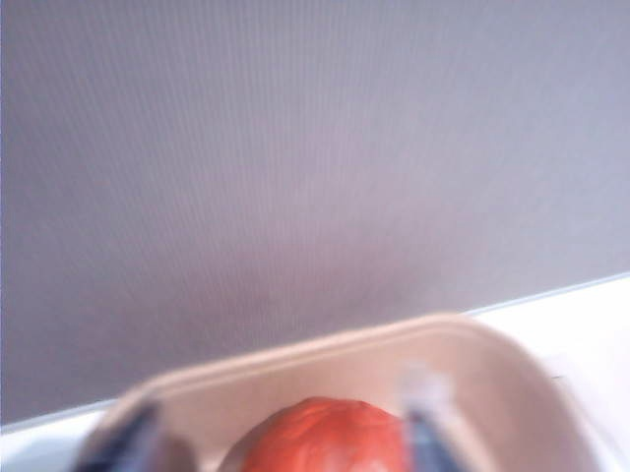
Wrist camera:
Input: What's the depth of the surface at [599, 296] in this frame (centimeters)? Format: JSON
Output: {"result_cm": 28.5}
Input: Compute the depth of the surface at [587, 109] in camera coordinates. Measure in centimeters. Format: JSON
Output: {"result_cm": 15.0}
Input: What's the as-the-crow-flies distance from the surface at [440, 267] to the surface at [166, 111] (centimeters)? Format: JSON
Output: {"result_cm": 13.4}
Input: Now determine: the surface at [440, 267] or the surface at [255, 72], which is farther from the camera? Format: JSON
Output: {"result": "surface at [440, 267]"}
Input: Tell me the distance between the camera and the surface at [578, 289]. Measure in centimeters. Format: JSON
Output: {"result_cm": 28.7}
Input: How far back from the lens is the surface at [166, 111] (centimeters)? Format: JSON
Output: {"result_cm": 10.6}
